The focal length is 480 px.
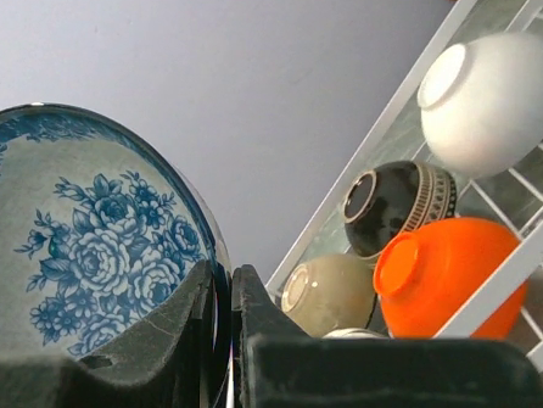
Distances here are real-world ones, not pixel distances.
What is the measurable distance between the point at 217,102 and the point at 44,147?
61.1cm

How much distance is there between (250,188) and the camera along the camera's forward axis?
812 mm

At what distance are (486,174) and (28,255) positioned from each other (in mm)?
326

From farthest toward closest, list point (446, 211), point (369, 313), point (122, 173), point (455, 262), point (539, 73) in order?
point (369, 313) → point (446, 211) → point (539, 73) → point (455, 262) → point (122, 173)

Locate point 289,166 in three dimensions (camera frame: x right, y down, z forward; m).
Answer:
(0.028, -0.063, 0.802)

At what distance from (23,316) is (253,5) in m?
0.629

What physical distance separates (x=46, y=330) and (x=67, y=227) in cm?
4.1

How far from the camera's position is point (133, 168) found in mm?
168

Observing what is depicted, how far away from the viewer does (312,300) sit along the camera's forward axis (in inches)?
17.74

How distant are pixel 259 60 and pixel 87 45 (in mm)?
264

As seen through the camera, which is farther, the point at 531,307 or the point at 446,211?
the point at 446,211

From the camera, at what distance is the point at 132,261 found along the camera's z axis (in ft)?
0.592

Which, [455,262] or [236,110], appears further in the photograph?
[236,110]

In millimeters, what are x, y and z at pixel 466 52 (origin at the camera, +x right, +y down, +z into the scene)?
(142, -110, 358)

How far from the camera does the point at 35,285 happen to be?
18.2 centimetres

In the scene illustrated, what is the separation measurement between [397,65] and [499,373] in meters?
0.772

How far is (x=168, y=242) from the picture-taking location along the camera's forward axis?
0.174m

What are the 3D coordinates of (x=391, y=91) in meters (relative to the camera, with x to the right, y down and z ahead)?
(0.188, -0.176, 0.766)

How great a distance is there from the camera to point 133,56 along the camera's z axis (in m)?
0.723

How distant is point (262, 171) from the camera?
0.802 metres

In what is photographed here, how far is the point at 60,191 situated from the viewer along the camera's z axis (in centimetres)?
17.7

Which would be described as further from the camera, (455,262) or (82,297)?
(455,262)

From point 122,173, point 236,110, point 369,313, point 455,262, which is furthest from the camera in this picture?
point 236,110
